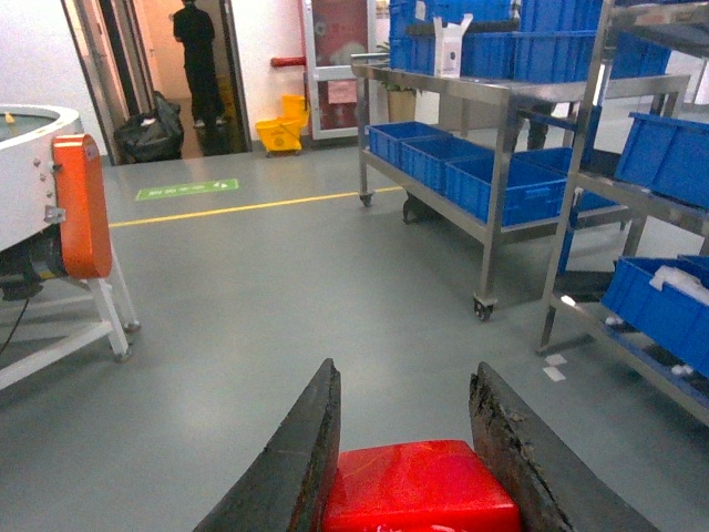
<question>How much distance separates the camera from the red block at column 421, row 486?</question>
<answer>7.7 cm or so.</answer>
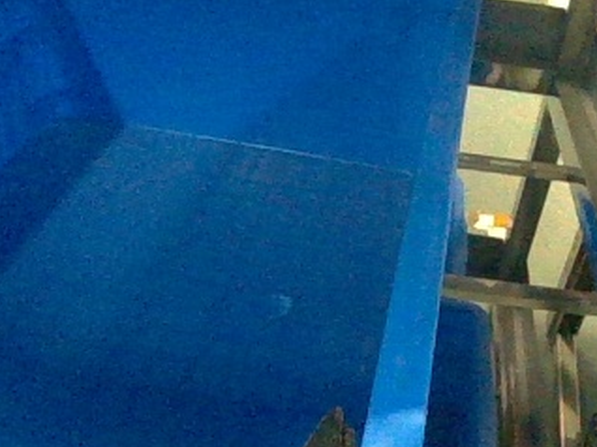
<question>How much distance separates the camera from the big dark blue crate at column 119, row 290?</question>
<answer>49.2 cm or so.</answer>
